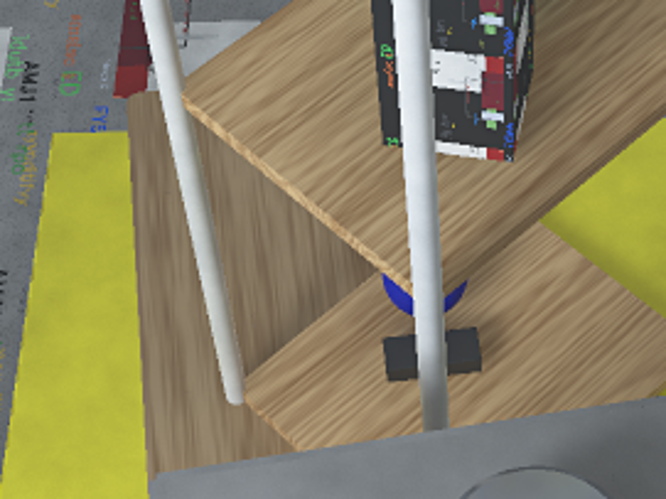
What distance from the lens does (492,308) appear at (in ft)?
4.30

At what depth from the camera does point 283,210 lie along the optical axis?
138.9 cm

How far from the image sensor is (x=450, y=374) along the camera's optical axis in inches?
50.47

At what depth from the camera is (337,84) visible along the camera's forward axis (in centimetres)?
104.1

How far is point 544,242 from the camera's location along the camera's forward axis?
1.34 meters

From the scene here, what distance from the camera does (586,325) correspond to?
1.30 m

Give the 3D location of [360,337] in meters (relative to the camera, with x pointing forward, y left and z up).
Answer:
(1.306, -0.018, -0.059)

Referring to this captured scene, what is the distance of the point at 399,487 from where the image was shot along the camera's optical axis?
2.910 ft

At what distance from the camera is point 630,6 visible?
1059mm

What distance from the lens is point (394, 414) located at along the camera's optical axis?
1.27 m

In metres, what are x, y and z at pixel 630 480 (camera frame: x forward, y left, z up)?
(0.880, -0.134, -0.104)
